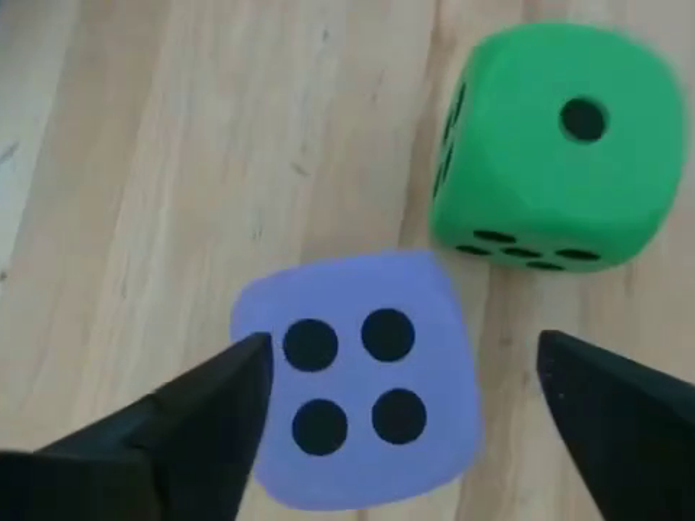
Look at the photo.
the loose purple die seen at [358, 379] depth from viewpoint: 14 cm
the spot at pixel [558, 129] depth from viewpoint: 15 cm
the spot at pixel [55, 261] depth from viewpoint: 23 cm
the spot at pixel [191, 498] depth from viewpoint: 7 cm
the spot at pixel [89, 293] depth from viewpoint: 23 cm
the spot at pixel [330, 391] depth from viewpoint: 14 cm
